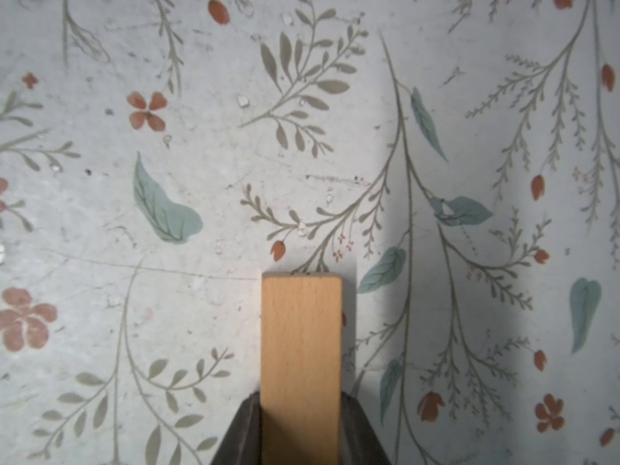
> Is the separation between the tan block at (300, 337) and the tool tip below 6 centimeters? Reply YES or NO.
YES
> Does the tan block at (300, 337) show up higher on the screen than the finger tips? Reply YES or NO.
YES
